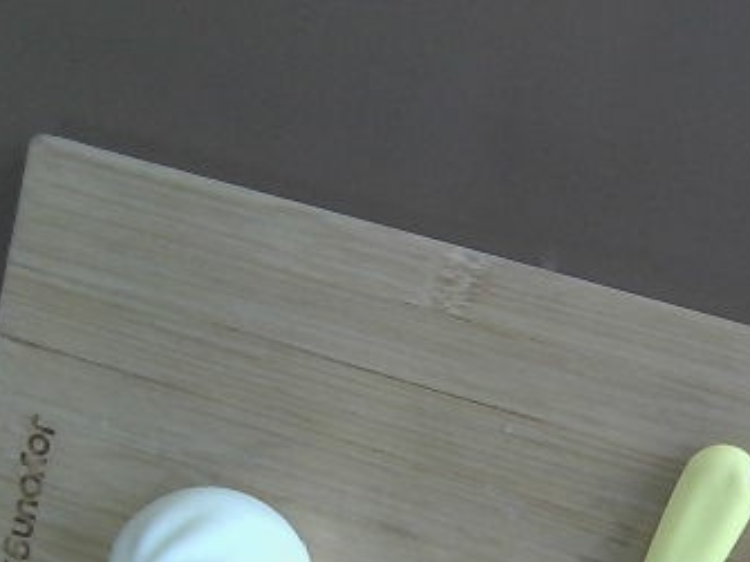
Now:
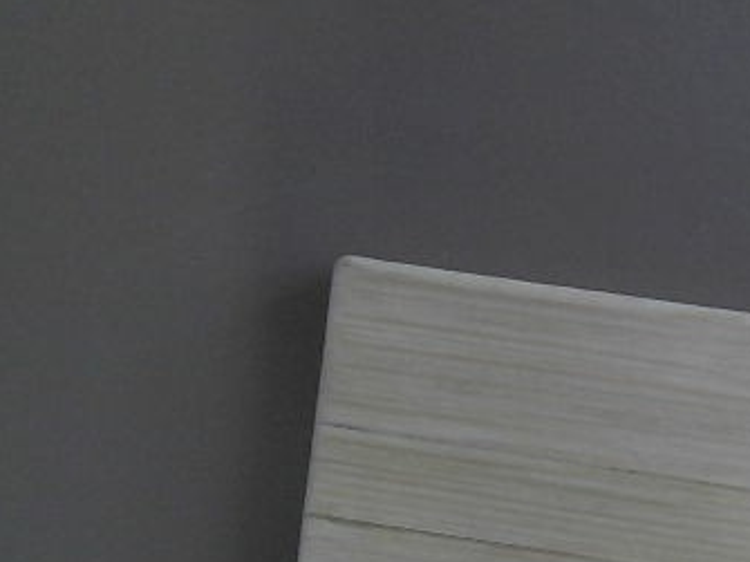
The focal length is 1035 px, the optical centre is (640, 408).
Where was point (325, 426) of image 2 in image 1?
[13, 266]
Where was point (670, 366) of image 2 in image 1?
[267, 247]
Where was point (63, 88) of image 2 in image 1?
out of view
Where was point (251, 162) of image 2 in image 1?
out of view
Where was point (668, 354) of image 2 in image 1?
[266, 238]
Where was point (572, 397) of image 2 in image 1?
[192, 263]
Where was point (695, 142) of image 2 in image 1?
[325, 71]
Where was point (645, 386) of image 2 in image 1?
[247, 261]
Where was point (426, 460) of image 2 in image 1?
[82, 300]
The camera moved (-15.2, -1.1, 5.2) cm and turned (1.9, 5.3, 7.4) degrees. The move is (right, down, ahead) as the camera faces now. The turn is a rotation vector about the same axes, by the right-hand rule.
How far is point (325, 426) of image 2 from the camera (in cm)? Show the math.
Same point in image 1: (13, 266)
Lens distortion: small
Corrected for the turn = (13, 266) rotated by (-1.9, -5.3, -7.4) degrees = (-136, 386)
Parallax in x = -136 - 325 = -461 px
Pixels from centre = -136 - 640 = -776 px
Depth = (focal length * move right - pixels from centre * move ahead) / parallax = (1035 * (-15.2) - (-776) * 5.2) / (-461) = (-15732 - (-4035.2)) / (-461) = -11696.8 / (-461) = 25.4 cm
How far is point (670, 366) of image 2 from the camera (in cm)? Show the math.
Same point in image 1: (267, 247)
Lens distortion: small
Corrected for the turn = (267, 247) rotated by (-1.9, -5.3, -7.4) degrees = (140, 334)
Parallax in x = 140 - 670 = -530 px
Pixels from centre = 140 - 640 = -500 px
Depth = (focal length * move right - pixels from centre * move ahead) / parallax = (1035 * (-15.2) - (-500) * 5.2) / (-530) = (-15732 - (-2600)) / (-530) = -13132 / (-530) = 24.8 cm
